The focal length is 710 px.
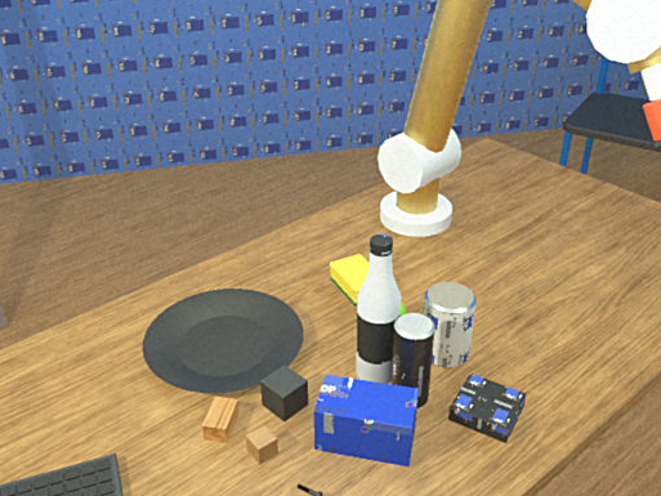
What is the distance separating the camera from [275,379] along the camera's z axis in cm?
97.7

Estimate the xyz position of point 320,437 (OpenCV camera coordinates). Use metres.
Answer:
(-0.014, 0.244, 0.917)

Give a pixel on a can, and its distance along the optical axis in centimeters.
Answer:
(450,322), 101.4 centimeters

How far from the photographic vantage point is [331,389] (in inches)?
36.46

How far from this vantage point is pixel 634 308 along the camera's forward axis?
1.19 meters

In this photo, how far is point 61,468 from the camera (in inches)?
34.97

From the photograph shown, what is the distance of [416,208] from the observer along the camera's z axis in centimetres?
136.7

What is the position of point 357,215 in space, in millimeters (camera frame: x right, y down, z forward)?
(55, -66, 1443)

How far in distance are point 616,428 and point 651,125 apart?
127.7 cm

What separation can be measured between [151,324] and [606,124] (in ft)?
6.81

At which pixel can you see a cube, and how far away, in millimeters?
(284, 393), 955 millimeters

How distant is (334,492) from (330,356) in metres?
0.25

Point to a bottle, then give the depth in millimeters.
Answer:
[378,313], 962 millimeters

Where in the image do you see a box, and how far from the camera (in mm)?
[487,407], 962 mm

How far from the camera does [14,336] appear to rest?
2.33 m

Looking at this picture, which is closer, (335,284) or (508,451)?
(508,451)

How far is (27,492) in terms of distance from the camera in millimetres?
853

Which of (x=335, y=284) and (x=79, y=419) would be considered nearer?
(x=79, y=419)

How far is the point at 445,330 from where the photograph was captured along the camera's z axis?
102.3cm

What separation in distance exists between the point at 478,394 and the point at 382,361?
0.14 meters
